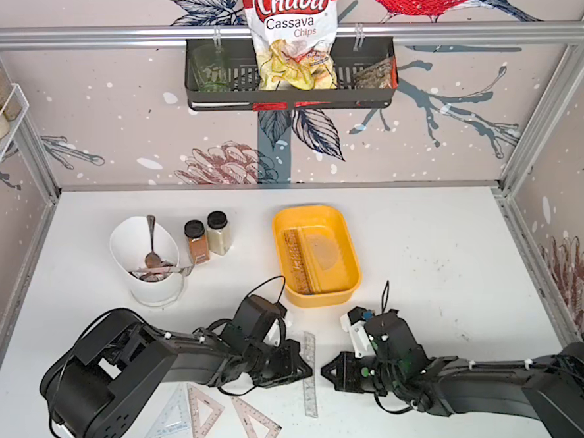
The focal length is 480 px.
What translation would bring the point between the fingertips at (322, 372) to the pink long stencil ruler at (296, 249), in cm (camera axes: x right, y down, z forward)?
-3.3, -22.4, 18.7
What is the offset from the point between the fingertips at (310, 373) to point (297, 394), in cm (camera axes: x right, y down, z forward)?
-2.6, 3.4, -1.3
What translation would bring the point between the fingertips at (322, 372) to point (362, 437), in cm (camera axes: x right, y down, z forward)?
6.2, 9.5, -6.2
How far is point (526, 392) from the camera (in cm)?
48.4
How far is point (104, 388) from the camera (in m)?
0.498
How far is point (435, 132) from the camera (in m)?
1.182
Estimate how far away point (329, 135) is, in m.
1.191
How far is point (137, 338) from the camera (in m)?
0.553
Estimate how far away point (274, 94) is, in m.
0.886
